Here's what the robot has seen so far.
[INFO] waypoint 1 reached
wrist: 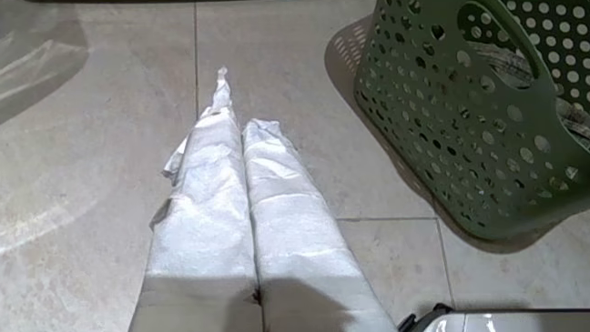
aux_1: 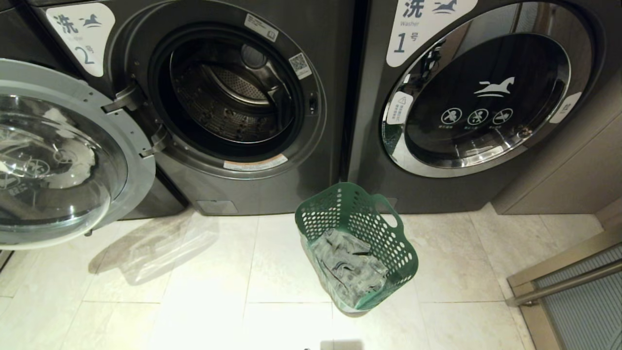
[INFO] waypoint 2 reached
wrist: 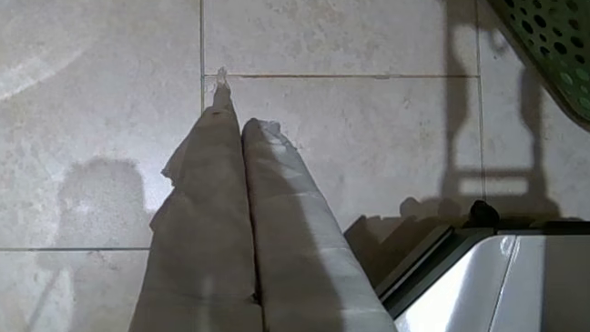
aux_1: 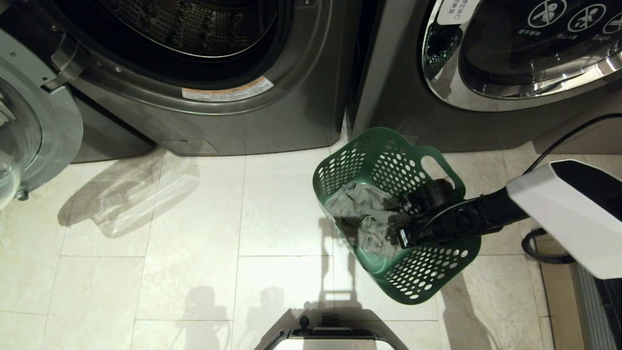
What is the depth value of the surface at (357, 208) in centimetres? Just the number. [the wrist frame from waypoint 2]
71.0

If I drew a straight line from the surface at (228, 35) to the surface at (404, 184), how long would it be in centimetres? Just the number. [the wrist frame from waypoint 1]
35.5

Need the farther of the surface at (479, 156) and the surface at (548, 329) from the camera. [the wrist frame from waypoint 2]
surface at (479, 156)

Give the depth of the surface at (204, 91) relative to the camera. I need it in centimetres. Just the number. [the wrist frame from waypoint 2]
68.4

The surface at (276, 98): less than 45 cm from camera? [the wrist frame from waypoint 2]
Nope

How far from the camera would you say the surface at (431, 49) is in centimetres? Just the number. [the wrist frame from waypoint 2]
74.1

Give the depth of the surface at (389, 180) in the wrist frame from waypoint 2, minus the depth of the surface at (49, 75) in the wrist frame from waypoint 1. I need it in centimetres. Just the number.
-13.2

